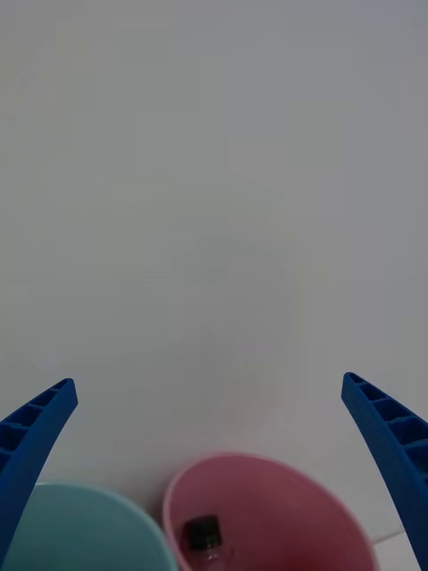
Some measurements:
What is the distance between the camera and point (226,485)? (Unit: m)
0.331
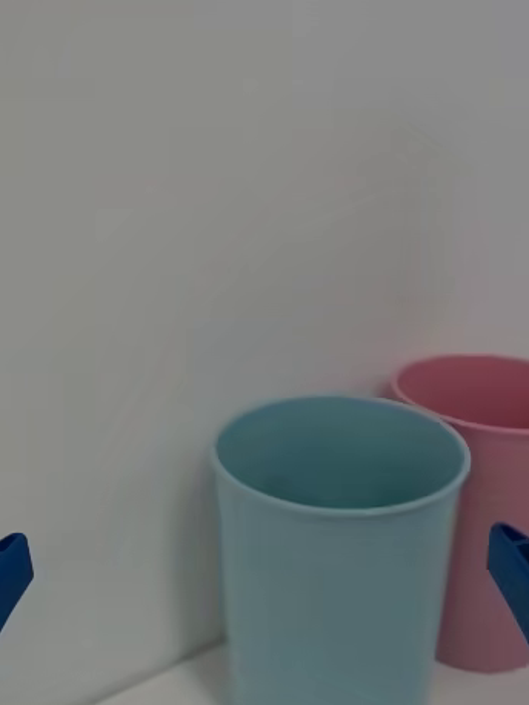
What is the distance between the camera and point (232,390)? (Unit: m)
0.443
